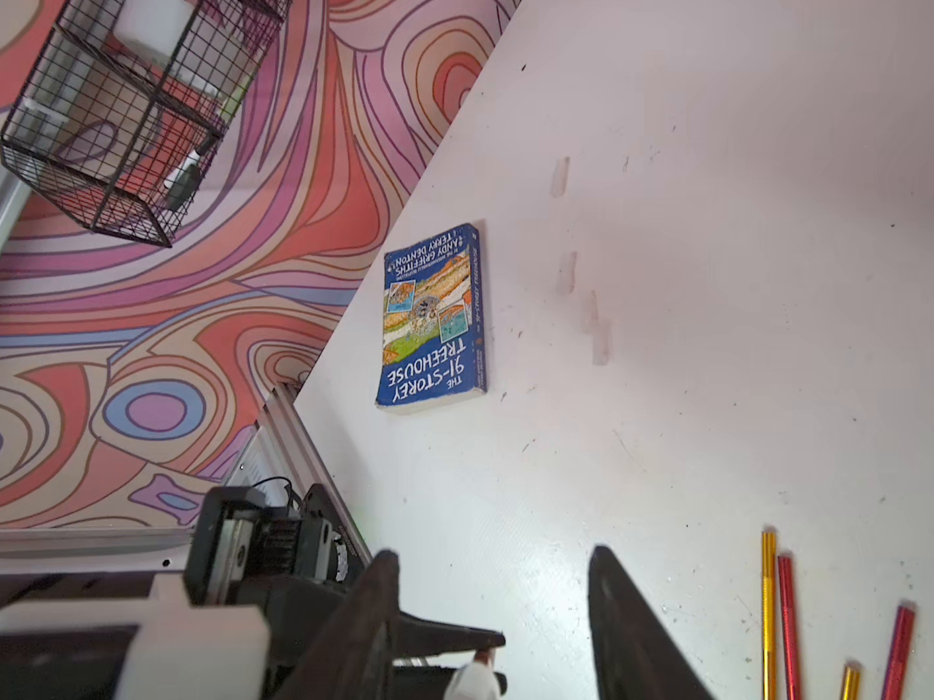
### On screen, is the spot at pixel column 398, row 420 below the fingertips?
no

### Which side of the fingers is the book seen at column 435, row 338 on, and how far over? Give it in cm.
7.4 cm left

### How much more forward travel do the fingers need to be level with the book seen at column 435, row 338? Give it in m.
0.389 m

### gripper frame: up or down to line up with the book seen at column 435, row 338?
down

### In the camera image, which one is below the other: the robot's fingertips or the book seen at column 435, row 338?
the robot's fingertips

